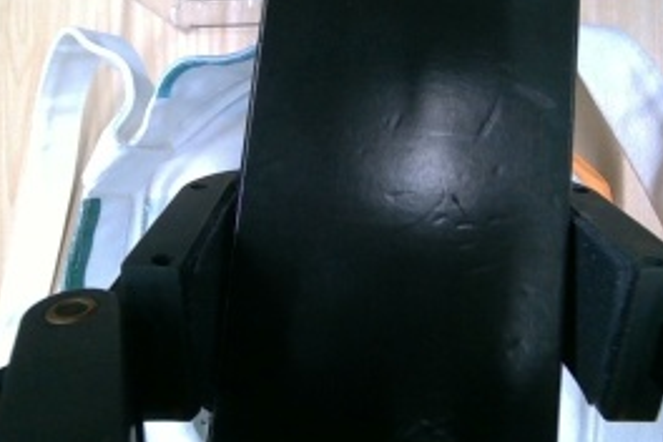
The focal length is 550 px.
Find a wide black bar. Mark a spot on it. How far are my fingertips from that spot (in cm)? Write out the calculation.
Where the fingertips would meet: at (373, 190), depth ≈ 10.8 cm
Wide black bar: at (388, 400), depth ≈ 8.1 cm
Forward = object depth − fingertip depth = 8.1 − 10.8 = -2.7 cm
Right of the fingertips ≈ 0.1 cm
Down from the fingertips ≈ 3.2 cm
Total distance = √(forward² + right² + down²) = √((-2.7)² + 0.1² + 3.2²) = 4.2 cm
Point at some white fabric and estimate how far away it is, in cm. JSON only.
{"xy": [174, 136], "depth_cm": 21.3}
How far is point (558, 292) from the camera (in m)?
0.082
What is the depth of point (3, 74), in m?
0.333
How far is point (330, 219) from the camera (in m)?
0.084
